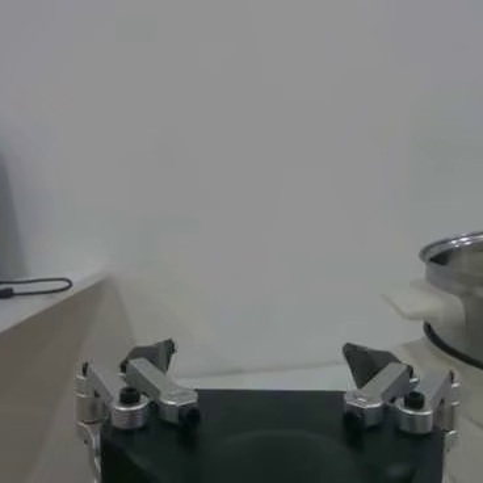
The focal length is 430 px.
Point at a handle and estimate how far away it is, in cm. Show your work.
Location: (420, 302)
Edges: (382, 294), (464, 308)
Size in the image = √((464 - 382)² + (308 - 294)²) = 83 px
True size ≈ 7.2 cm
Depth = focal length × true size / size in the image = 430 × 7.2 / 83 = 37.3 cm
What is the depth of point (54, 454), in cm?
81.1
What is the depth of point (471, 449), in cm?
36.7
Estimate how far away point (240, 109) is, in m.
0.686
